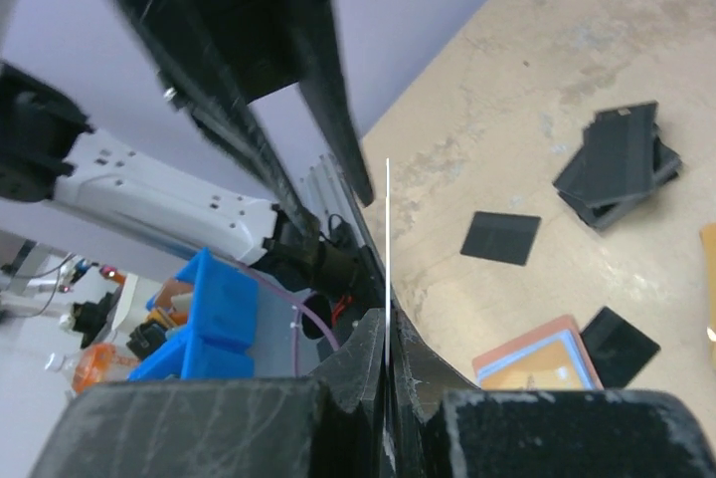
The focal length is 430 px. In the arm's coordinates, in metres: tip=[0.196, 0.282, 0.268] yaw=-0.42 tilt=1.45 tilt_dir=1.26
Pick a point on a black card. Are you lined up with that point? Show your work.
Black card: pixel (622, 349)
Where the gripper would land if it went straight down: (632, 432)
Error right in the image ≈ 0.011 m (measured in the arm's xy plane; from this camera angle, the point appears left of the landing spot)
Error up in the image ≈ 0.060 m
Image right, in the arm's axes = (cos(yaw), sin(yaw)) = (cos(-0.42), sin(-0.42)) = (0.913, -0.408)
Image up, in the arm's axes = (-sin(yaw), cos(yaw)) = (0.408, 0.913)
Move = error right · image right + error up · image up = 0.011 · (0.913, -0.408) + 0.060 · (0.408, 0.913) = (0.035, 0.050) m
New position = tip + move = (0.196, 0.282) + (0.035, 0.050) = (0.231, 0.332) m
Distance to move = √(0.035² + 0.050²) = 0.061 m
Lined up (within 0.02 m)? 0.061 ≥ 0.02, so no
